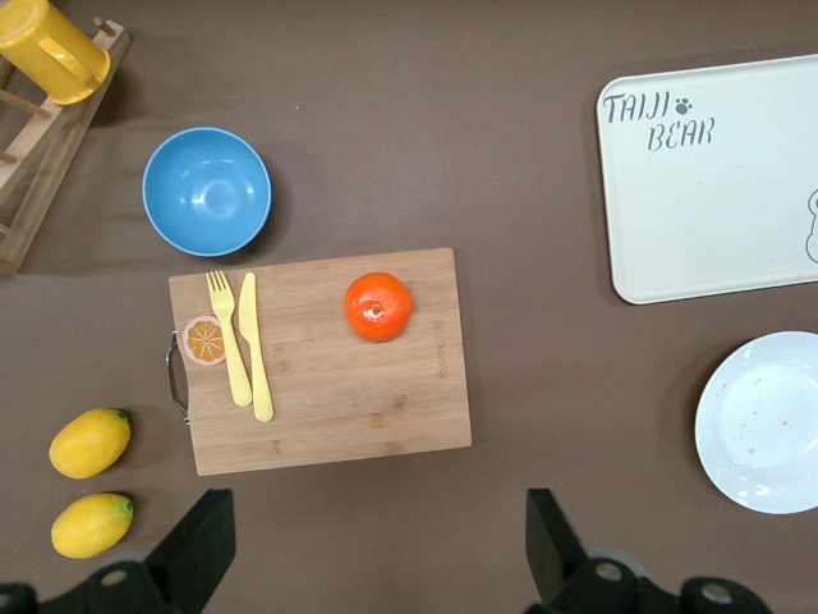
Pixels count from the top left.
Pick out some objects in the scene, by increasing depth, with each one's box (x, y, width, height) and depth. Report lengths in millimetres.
1. yellow mug: [0, 0, 111, 105], 440 mm
2. orange tomato: [345, 272, 68, 70], 516 mm
3. wooden mug rack: [0, 18, 130, 257], 534 mm
4. yellow lemon: [49, 408, 81, 70], 536 mm
5. yellow lemon: [51, 492, 82, 67], 540 mm
6. blue bowl: [142, 127, 130, 130], 558 mm
7. yellow fork: [207, 270, 46, 137], 560 mm
8. yellow knife: [239, 272, 36, 150], 564 mm
9. orange slice: [181, 316, 44, 50], 567 mm
10. wooden cutting board: [169, 248, 303, 228], 580 mm
11. white rectangular tray: [597, 55, 221, 248], 587 mm
12. white plate: [695, 331, 123, 183], 614 mm

